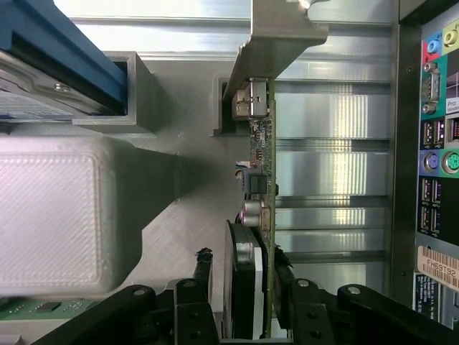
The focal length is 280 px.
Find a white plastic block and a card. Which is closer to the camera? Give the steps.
White plastic block: pixel (51, 208), depth ≈ 4.7 cm
Card: pixel (262, 136), depth ≈ 12.3 cm
Compare the depths: 4.7 < 12.3
Answer: white plastic block
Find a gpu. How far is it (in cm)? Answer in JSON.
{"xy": [259, 172], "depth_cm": 12.3}
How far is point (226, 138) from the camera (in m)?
0.187
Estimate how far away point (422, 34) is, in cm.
17.5
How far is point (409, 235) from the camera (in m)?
0.184
